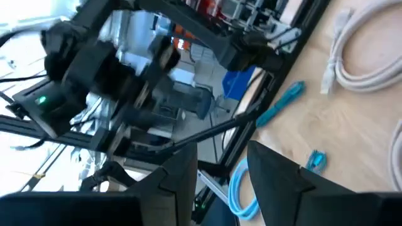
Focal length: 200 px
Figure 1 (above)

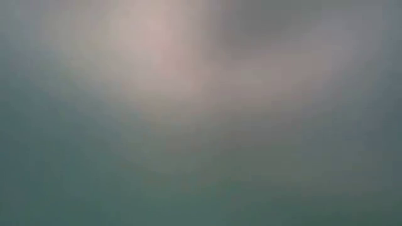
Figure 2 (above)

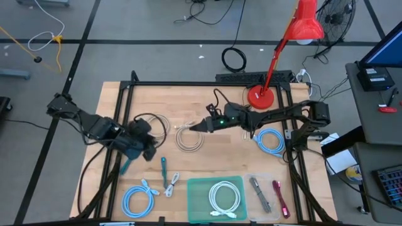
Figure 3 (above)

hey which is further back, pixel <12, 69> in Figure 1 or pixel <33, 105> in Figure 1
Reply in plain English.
Depth comparison of pixel <12, 69> in Figure 1 and pixel <33, 105> in Figure 1: the farther is pixel <12, 69> in Figure 1.

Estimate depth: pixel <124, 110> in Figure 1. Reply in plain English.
In camera coordinates, pixel <124, 110> in Figure 1 has a depth of 0.26 meters.

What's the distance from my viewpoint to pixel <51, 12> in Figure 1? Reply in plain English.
Pixel <51, 12> in Figure 1 appears at a camera distance of 3.03 meters.

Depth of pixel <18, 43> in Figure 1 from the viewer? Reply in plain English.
Seen from the camera, pixel <18, 43> in Figure 1 lies at a depth of 2.72 meters.

